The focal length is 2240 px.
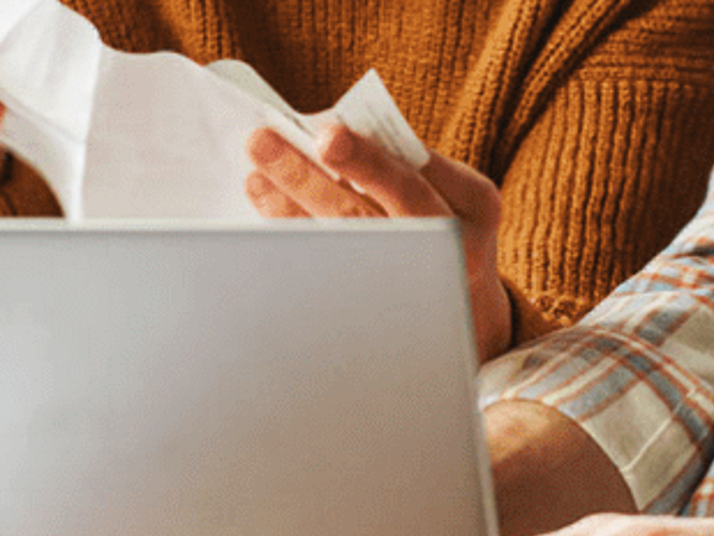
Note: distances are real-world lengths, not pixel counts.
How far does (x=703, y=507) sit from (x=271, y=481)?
1.31 ft

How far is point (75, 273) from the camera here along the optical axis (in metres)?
0.45

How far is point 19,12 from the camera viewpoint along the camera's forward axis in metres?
0.83

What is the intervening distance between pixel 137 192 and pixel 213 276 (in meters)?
0.44

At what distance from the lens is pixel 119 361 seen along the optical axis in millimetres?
456

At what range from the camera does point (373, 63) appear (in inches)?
49.3

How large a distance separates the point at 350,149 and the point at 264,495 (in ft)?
0.97

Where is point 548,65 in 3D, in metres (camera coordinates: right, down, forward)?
(0.10, -0.11, 1.17)

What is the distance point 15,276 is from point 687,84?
0.74 meters

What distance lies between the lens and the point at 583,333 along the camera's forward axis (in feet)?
2.79

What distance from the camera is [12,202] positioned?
116 centimetres

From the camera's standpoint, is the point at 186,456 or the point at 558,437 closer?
the point at 186,456

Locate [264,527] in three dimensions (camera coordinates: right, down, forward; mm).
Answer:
(-19, 54, 467)

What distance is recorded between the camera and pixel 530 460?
30.2 inches

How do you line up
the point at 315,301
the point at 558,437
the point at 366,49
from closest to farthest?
1. the point at 315,301
2. the point at 558,437
3. the point at 366,49

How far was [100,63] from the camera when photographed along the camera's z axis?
83 cm

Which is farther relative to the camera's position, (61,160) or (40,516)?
(61,160)

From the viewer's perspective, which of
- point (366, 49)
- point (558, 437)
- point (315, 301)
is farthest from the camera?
point (366, 49)

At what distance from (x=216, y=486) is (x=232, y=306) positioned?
0.04 meters

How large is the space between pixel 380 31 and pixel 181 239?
818 millimetres

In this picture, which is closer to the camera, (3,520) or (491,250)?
(3,520)

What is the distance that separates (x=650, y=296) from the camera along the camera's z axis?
881 mm

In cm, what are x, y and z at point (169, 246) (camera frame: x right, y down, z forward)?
(-4, 0, 44)
